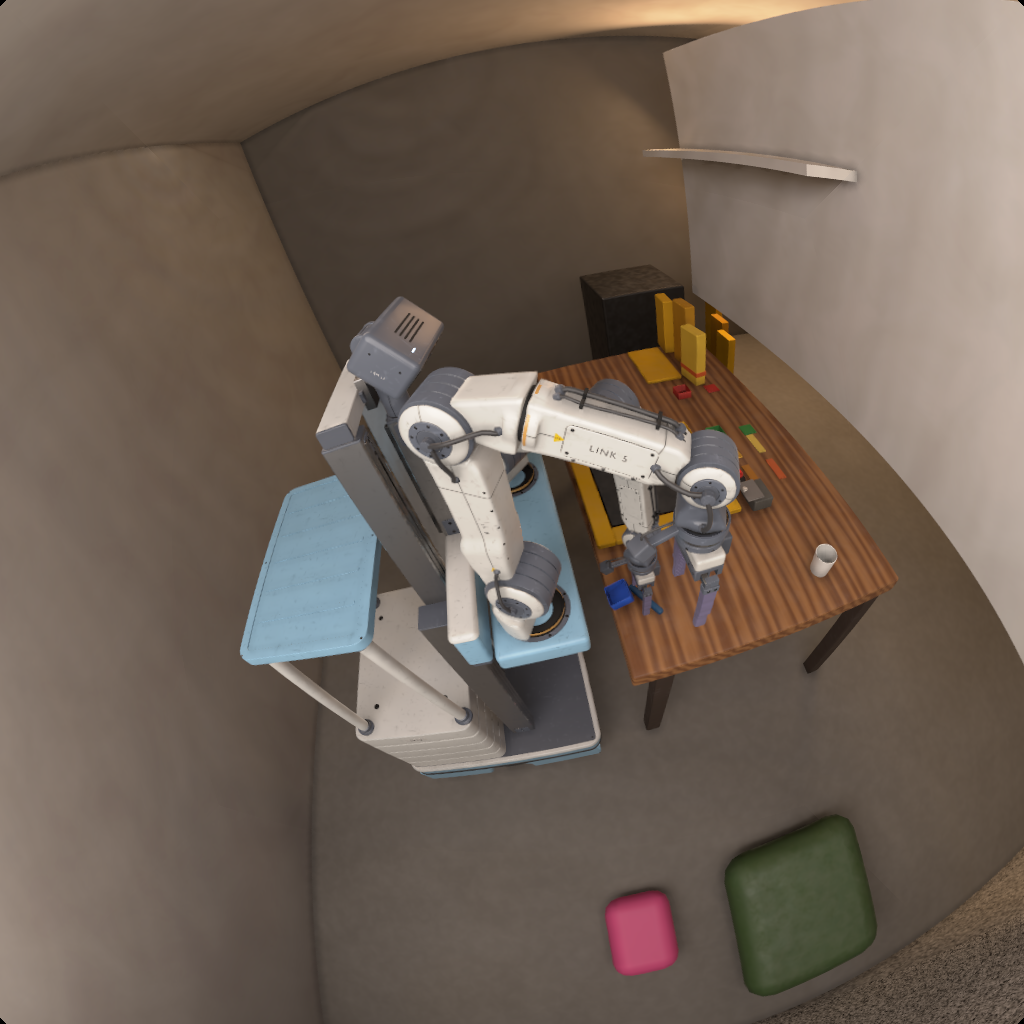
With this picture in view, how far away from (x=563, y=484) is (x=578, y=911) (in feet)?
6.93

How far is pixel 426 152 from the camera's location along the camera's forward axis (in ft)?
6.83

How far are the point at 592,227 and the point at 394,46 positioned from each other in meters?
1.82

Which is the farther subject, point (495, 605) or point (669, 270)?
point (669, 270)

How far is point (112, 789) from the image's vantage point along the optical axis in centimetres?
64.4

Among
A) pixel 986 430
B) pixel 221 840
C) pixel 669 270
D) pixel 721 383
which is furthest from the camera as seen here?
pixel 669 270

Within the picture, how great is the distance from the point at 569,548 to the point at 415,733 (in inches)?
51.10

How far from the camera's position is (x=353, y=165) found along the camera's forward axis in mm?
2057

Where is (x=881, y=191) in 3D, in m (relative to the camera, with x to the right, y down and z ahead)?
(1.140, -0.989, 0.716)

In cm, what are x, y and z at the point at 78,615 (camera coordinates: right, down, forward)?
(-120.6, 28.8, 74.9)

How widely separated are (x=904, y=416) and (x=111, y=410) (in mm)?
2676

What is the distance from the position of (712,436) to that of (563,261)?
2.92 metres

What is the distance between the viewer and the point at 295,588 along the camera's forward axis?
0.81 metres

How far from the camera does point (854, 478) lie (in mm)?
1970

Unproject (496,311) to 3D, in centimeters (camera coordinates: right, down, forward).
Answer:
(-11.5, -148.7, 298.4)

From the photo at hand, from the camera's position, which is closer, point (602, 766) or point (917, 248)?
point (917, 248)

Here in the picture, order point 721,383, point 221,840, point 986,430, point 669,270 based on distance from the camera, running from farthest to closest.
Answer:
point 669,270 → point 721,383 → point 221,840 → point 986,430

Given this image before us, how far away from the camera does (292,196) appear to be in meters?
2.11

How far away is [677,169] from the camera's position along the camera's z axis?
2.25 meters

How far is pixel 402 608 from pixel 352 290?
2.46m

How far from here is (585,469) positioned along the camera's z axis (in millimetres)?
1433

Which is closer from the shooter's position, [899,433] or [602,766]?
[899,433]

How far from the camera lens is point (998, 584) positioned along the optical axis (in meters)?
0.68
